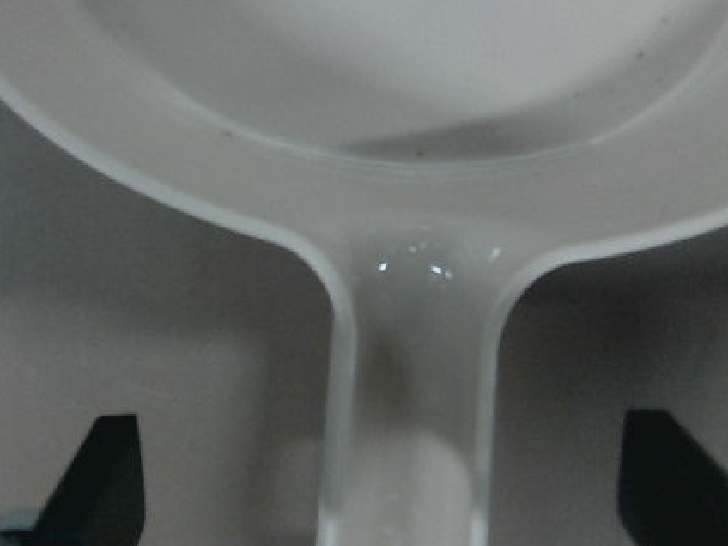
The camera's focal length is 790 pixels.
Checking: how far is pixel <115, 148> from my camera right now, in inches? approx. 6.3 in
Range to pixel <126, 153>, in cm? approx. 16.1 cm
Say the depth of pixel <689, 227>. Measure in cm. approx. 15.0 cm
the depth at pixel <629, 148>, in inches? approx. 7.4 in
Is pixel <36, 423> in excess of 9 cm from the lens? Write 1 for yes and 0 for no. 1
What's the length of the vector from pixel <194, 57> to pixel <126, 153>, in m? approx. 0.041 m
